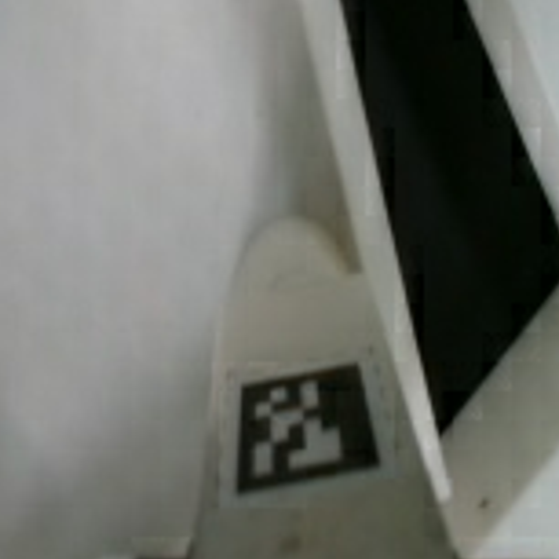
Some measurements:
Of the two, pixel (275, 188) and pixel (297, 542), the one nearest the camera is pixel (297, 542).
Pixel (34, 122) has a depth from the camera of 5 in.
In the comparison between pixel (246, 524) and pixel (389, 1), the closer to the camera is pixel (246, 524).
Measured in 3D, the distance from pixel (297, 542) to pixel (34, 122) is 4 in.
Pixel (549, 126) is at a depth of 5 in.
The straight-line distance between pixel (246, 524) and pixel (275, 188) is 3 in.
